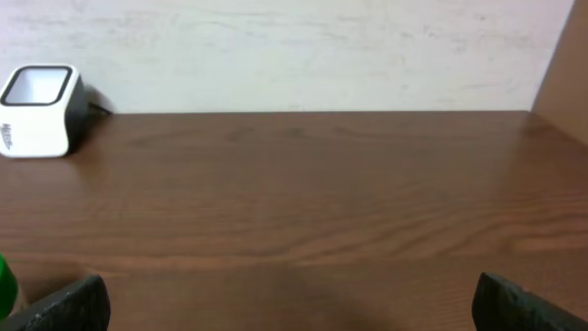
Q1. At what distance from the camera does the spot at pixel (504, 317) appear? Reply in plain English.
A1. That's 8.3 cm.

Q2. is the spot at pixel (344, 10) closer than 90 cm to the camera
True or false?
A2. True.

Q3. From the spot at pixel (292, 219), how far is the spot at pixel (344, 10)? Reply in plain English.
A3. 34.1 cm

